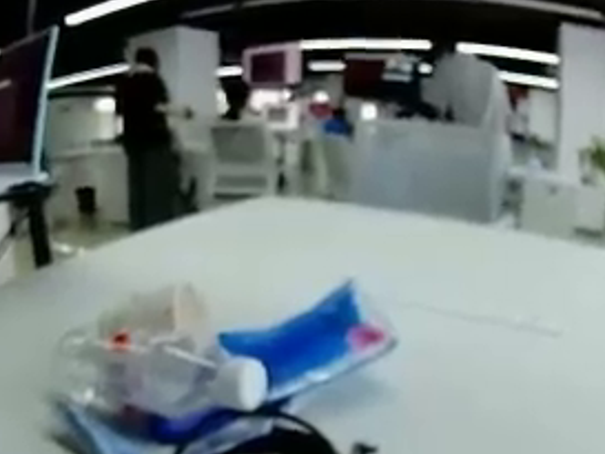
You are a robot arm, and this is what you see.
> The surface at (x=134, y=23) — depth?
Approximately 18.0 ft
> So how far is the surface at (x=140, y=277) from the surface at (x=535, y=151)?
Approximately 18.8 ft
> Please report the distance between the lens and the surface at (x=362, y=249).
Approximately 2.6 ft
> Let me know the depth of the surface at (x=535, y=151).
Approximately 17.4 ft
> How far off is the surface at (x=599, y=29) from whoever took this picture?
Approximately 15.2 ft
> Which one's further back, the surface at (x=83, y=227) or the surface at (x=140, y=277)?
The surface at (x=83, y=227)
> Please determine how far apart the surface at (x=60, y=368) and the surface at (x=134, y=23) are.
Approximately 20.2 ft
